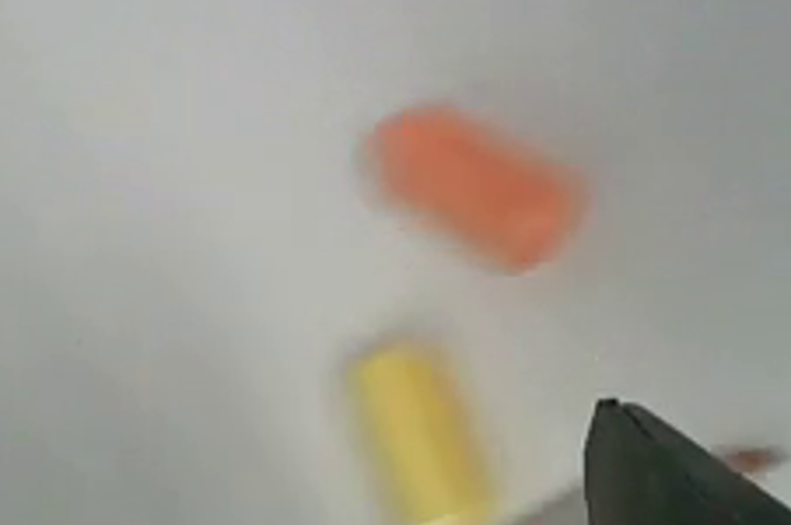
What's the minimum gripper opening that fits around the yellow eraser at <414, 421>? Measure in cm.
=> 2.4 cm wide.
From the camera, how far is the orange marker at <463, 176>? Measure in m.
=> Roughly 0.313 m.
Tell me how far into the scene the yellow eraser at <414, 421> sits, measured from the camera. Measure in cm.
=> Close to 30.4 cm.
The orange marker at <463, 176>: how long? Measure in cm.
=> It measures roughly 4.8 cm.
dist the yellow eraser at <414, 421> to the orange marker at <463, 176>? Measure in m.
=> Roughly 0.056 m in a straight line.
